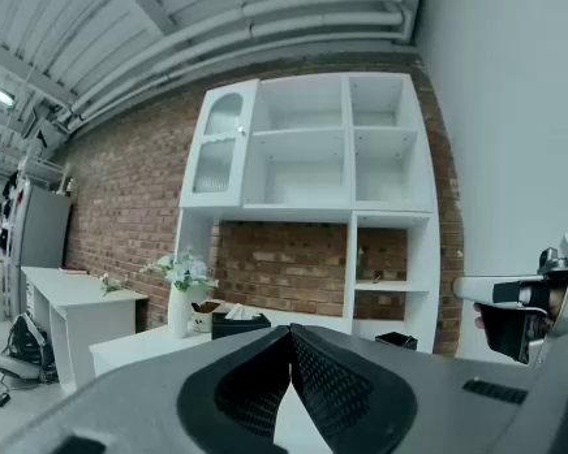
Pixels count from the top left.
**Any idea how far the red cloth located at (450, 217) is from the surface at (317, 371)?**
I can't answer that: there isn't a red cloth in the photo.

**Is the tissue box located at (237, 327) or is the surface at (249, 47) the farther one from the camera?**
the surface at (249, 47)

**What's the spatial distance between the surface at (176, 367) and the surface at (330, 187)?**
roughly 0.91 metres

**The surface at (249, 338) or the surface at (305, 155), farther from camera?**
the surface at (305, 155)

